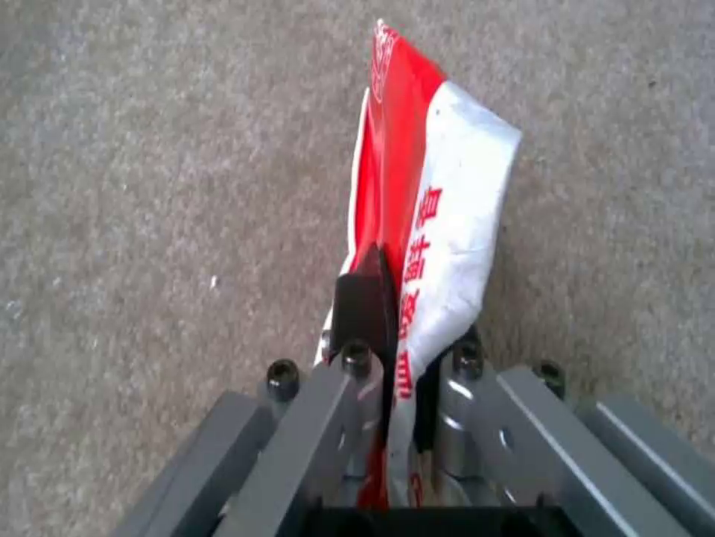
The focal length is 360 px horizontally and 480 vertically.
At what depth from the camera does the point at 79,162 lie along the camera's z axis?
7.60 inches

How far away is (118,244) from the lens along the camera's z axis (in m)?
0.178

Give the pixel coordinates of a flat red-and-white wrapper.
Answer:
(424, 209)

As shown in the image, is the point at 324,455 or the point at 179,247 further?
the point at 179,247

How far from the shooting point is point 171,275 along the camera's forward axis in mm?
173

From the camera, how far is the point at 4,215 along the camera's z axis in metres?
0.185

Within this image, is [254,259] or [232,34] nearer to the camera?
[254,259]

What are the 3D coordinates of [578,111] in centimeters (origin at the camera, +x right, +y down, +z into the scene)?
(11.8, -6.3, 19.2)

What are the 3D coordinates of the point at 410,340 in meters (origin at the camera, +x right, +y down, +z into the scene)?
(0.014, 0.015, 0.097)

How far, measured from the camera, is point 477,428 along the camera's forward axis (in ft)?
0.301

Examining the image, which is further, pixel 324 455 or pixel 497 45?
pixel 497 45

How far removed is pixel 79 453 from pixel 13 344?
0.054m

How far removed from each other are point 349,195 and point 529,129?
0.099m

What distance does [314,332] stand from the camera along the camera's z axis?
0.163 metres

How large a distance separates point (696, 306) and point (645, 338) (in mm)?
28

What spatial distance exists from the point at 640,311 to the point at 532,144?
7.7 cm

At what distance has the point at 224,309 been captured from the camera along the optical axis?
167 millimetres

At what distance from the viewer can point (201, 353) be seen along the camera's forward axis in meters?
0.162
